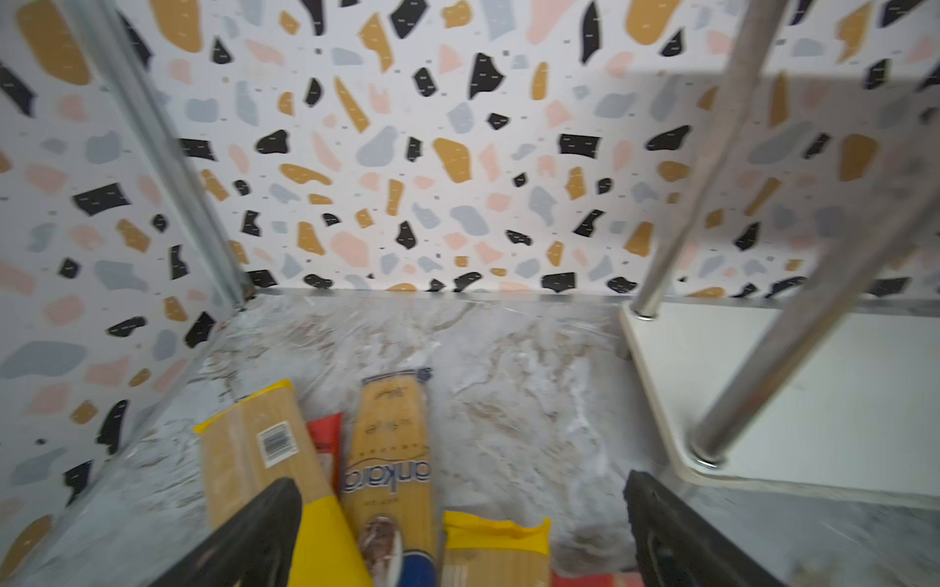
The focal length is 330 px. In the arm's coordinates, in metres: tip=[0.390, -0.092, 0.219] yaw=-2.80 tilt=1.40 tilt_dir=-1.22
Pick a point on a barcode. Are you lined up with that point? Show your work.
Barcode: pixel (278, 443)
Spot straight below the gripper: below the image
Error right in the image ≈ -0.159 m
Error up in the image ≈ 0.120 m
Image right, in the arm's axes = (cos(yaw), sin(yaw)) = (cos(-2.80), sin(-2.80)) = (-0.942, -0.335)
Image up, in the arm's axes = (-sin(yaw), cos(yaw)) = (0.335, -0.942)
Move = error right × image right + error up × image up = -0.159 × (-0.942, -0.335) + 0.120 × (0.335, -0.942) = (0.190, -0.060) m
Goal = tip + move = (0.390, -0.092) + (0.190, -0.060) = (0.580, -0.152) m
Distance to move = √(0.190² + (-0.060)²) = 0.199 m
Lined up (within 0.02 m)? 0.199 ≥ 0.02, so no
